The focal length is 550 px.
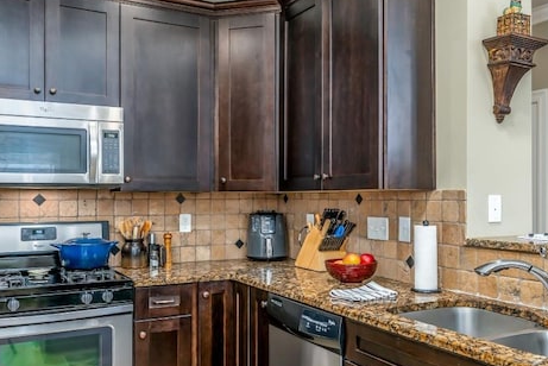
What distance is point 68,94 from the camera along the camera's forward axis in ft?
9.15

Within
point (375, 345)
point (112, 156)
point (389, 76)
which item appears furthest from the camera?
point (112, 156)

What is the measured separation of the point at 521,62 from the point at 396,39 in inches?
20.8

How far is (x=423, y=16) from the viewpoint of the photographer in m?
2.45

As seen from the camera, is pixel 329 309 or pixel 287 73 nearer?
pixel 329 309

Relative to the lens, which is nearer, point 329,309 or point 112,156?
point 329,309

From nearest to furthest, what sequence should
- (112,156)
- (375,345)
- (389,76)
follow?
1. (375,345)
2. (389,76)
3. (112,156)

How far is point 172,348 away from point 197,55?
1.60 m

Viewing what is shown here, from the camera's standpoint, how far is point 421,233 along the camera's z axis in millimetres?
2320

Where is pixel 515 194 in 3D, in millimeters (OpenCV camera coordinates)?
(1089, 51, 2454)

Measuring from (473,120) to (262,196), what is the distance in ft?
5.49

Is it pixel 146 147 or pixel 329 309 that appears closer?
pixel 329 309

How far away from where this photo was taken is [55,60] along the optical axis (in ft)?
9.08

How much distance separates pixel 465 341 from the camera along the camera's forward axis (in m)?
1.57

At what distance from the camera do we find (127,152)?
115 inches

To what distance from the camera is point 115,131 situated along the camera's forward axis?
288 cm

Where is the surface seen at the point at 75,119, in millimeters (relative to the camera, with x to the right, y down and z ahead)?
(-994, -318, 2784)

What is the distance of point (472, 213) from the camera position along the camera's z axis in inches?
91.4

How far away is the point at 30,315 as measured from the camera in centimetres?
241

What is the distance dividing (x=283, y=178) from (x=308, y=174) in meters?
0.27

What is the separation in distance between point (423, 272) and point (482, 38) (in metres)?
1.04

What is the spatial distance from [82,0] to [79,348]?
1.72 m

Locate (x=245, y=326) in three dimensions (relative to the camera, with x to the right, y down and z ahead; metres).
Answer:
(-0.15, 0.73, 2.80)
